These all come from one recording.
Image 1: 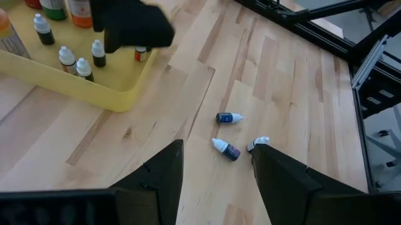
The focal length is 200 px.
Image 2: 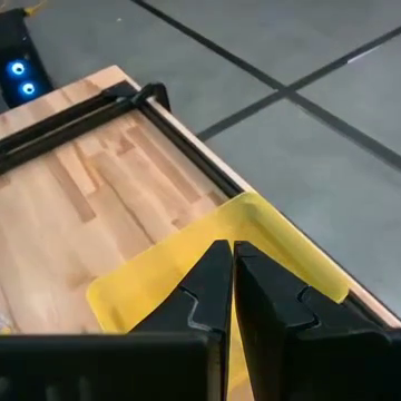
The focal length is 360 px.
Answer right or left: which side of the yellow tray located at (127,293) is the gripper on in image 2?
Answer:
right
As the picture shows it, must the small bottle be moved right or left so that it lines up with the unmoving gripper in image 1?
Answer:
left
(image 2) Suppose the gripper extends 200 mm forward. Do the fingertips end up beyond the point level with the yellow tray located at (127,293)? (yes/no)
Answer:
no
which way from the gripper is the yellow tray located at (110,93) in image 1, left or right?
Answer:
left
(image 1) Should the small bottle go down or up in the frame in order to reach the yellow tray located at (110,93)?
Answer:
up
